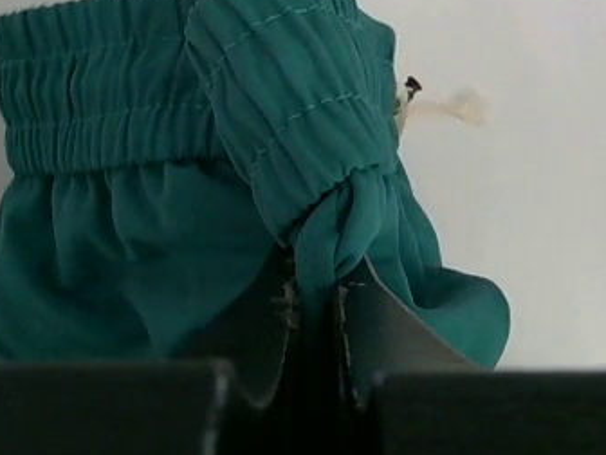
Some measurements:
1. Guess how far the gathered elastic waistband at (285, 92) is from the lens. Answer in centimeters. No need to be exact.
About 13 cm.
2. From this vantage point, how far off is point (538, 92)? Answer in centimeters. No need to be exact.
About 47 cm.
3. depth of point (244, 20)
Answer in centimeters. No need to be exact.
About 13 cm.
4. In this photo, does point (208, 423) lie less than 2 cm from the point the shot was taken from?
No.
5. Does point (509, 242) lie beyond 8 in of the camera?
Yes.
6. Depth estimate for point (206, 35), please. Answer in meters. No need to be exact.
About 0.14 m.
